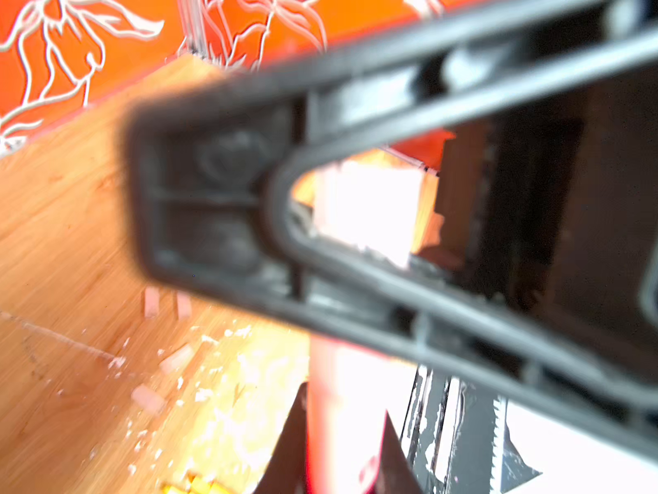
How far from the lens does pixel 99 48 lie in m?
0.526

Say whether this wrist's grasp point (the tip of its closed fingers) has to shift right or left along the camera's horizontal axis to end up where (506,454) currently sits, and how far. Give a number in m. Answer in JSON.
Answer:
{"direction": "right", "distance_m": 0.232}

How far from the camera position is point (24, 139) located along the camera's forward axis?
0.481 meters

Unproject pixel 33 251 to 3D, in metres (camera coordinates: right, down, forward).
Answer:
(-0.405, 0.005, 0.383)

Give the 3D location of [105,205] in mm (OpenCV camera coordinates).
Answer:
(-351, -62, 434)

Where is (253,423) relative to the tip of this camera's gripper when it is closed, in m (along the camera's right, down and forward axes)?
(-0.089, 0.146, 0.237)

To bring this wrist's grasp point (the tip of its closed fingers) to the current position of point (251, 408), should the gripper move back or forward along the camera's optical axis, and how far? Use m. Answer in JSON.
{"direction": "forward", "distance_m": 0.244}

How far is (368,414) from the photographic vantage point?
0.063 meters

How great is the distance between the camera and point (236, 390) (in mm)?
346

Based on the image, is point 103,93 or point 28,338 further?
point 103,93

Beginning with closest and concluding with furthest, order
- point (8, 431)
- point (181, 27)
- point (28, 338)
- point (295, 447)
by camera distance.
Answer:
point (295, 447)
point (8, 431)
point (28, 338)
point (181, 27)

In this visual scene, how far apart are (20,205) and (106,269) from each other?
0.564 ft

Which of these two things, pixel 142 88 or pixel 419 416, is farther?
pixel 142 88

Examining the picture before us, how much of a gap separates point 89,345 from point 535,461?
0.582m

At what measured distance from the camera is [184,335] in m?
0.365

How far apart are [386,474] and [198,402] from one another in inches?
13.36

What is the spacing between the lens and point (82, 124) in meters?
0.504

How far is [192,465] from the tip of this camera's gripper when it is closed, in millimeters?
309

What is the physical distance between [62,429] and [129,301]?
0.135 meters

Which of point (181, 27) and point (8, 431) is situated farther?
point (181, 27)

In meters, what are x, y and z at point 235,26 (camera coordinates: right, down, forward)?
(-0.222, -0.490, 0.642)

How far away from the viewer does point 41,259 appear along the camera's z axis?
1.244ft

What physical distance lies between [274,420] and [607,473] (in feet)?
1.471

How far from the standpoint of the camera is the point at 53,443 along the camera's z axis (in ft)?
0.969

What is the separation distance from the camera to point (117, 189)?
0.452 metres

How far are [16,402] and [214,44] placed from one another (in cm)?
75.1

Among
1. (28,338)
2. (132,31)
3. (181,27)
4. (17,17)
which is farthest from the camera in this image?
(181,27)
